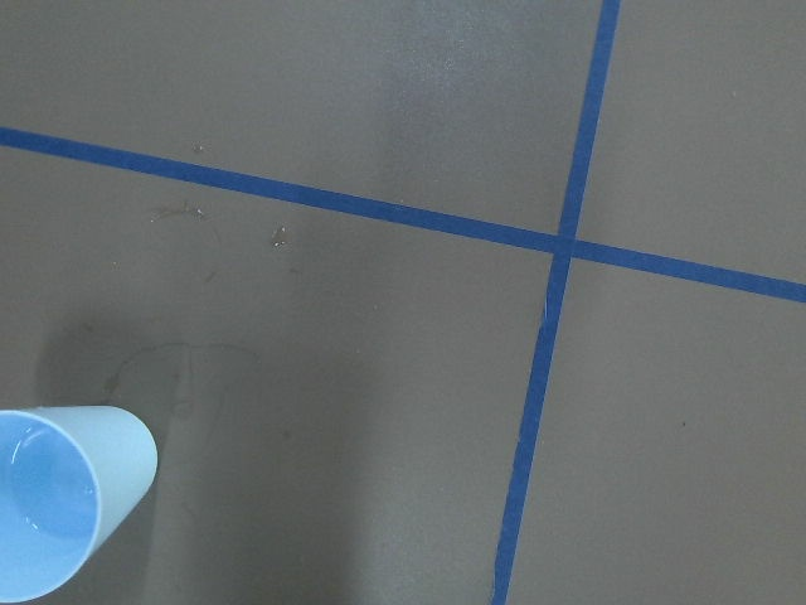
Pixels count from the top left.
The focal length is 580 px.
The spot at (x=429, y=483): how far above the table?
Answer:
0.0 cm
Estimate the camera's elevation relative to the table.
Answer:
31.7 cm
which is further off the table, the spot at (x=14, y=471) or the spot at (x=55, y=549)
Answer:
the spot at (x=55, y=549)
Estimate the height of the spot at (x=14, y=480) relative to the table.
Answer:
2.6 cm
